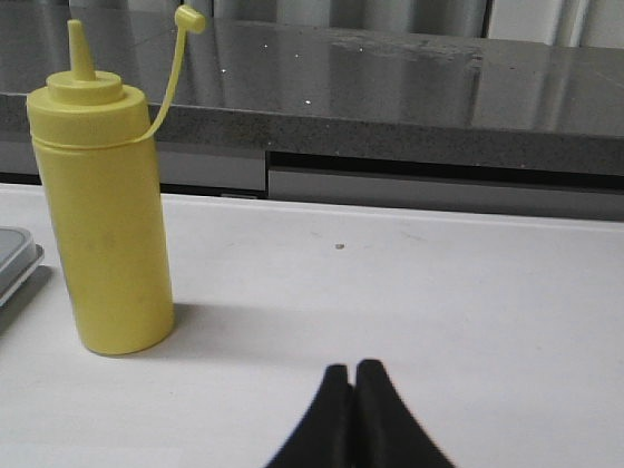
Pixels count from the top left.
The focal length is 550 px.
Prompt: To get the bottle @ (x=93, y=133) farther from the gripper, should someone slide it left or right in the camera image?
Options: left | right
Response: left

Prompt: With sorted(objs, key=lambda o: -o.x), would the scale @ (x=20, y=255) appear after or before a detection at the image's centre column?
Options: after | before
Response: after

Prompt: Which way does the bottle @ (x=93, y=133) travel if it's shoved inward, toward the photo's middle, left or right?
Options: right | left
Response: right

